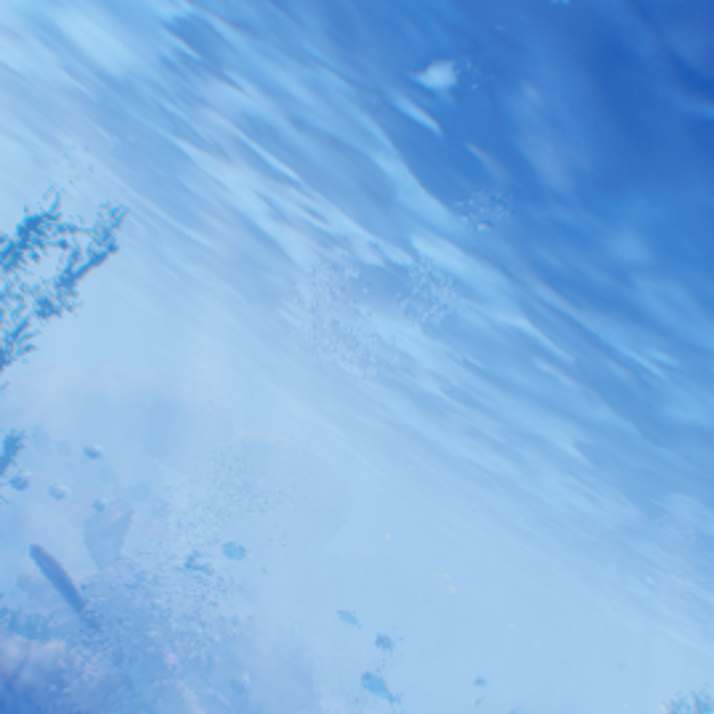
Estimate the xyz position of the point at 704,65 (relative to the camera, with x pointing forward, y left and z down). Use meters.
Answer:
(10.83, -4.01, -3.22)

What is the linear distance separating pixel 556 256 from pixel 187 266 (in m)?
23.7

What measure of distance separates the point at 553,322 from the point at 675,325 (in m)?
3.60

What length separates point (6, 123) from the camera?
3445 cm

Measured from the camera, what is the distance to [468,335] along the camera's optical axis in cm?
2382

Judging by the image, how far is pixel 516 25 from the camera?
40.2 ft

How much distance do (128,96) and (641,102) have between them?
1542 cm

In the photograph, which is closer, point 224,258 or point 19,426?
point 224,258

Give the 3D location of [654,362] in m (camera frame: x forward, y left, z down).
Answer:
(18.28, -6.21, 0.27)

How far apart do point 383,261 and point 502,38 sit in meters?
10.4

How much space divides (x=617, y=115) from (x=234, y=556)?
40.8ft

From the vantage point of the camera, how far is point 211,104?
20771 millimetres

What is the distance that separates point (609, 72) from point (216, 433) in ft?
108

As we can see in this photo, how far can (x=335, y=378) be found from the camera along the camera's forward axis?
1572 inches

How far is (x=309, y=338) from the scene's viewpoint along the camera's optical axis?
118 ft

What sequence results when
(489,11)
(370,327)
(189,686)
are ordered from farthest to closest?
(370,327), (189,686), (489,11)

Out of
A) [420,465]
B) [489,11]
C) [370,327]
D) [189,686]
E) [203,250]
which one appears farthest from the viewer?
[420,465]

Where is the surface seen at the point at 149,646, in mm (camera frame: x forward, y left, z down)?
(21075, 5436, 7611)

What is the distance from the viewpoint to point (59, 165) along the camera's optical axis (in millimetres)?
35420

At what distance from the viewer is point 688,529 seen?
2724cm

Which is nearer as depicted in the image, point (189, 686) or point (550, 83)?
point (550, 83)

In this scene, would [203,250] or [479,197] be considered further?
[203,250]

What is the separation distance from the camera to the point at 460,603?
58232 mm
